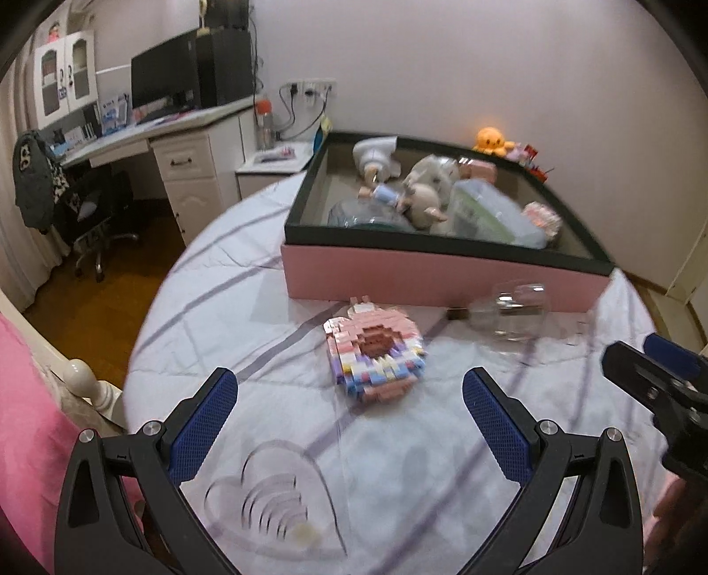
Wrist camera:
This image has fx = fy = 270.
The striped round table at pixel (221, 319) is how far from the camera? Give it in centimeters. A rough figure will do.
Estimated at 17 centimeters.
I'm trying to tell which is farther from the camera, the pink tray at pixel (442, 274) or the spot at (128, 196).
The spot at (128, 196) is deeper.
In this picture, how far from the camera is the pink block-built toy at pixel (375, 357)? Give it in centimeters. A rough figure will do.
Roughly 14 centimeters.
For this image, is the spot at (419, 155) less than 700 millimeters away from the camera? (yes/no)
yes
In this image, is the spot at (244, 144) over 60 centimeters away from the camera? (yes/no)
yes
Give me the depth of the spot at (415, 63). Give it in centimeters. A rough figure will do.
Close to 89 centimeters.
